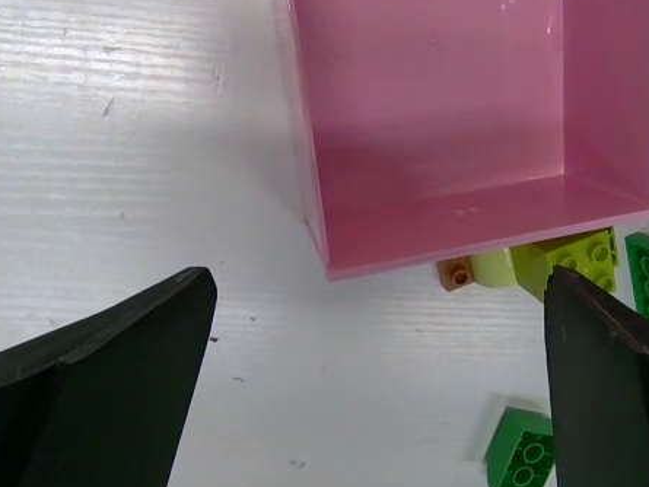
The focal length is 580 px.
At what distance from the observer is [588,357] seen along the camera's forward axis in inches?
4.03

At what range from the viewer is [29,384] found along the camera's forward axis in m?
0.083

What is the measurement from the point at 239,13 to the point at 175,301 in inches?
6.74

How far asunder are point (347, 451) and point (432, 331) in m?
0.085

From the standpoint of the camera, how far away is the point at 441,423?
338 millimetres

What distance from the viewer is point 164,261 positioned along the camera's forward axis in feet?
0.932

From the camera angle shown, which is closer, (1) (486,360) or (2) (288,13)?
(2) (288,13)

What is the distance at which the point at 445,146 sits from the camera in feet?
0.939

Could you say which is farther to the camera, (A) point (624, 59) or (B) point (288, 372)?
(B) point (288, 372)

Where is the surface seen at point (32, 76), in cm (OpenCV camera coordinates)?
(-12.3, -7.1, 25.2)

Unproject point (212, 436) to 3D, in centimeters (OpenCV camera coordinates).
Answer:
(-5.9, 10.3, 31.6)

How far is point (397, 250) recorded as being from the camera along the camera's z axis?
229 millimetres

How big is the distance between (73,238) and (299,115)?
128 millimetres

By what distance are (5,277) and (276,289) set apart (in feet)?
0.404

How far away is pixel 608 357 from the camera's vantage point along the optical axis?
91mm

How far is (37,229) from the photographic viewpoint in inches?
10.68

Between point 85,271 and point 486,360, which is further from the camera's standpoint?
point 486,360
